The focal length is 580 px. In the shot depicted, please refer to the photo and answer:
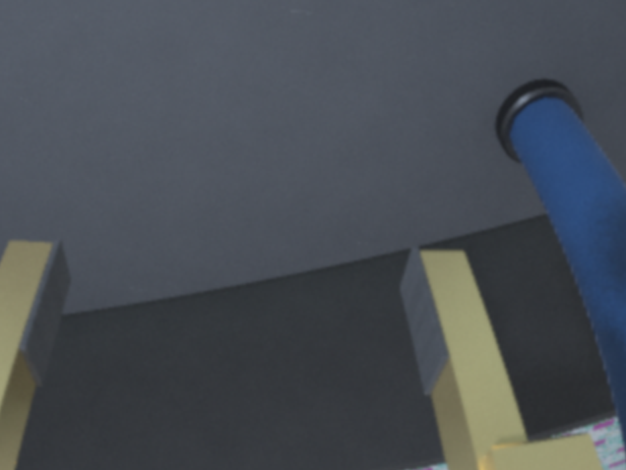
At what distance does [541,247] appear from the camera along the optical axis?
70.6 centimetres

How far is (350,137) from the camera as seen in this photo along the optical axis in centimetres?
54.7

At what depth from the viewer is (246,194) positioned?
587mm

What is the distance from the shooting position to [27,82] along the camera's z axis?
478mm

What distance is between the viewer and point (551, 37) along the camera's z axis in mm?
484

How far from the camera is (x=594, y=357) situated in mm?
580

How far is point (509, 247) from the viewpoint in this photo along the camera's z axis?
721mm

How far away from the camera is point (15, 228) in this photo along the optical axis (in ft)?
1.979

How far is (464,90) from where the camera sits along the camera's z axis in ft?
1.702

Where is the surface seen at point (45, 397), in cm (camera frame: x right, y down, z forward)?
(-35.9, 23.4, 71.8)

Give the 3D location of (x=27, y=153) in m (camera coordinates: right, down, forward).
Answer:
(-0.290, -0.078, 0.533)
